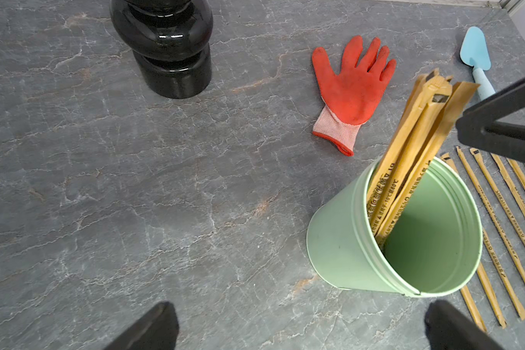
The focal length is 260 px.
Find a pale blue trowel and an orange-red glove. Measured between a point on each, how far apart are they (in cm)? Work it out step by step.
Pale blue trowel: at (474, 53), depth: about 52.7 cm
Orange-red glove: at (353, 90), depth: about 41.9 cm
Difference in the image plane: about 28.7 cm
Depth difference = 52.7 - 41.9 = 10.8 cm
Straight-line distance = sqrt(difference in the image plane^2 + depth difference^2) = sqrt(28.7^2 + 10.8^2) = 30.7 cm
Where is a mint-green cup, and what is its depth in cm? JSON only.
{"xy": [430, 229], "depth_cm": 25.4}
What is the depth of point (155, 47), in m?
0.274
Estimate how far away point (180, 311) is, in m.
0.272
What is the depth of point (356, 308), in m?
0.314
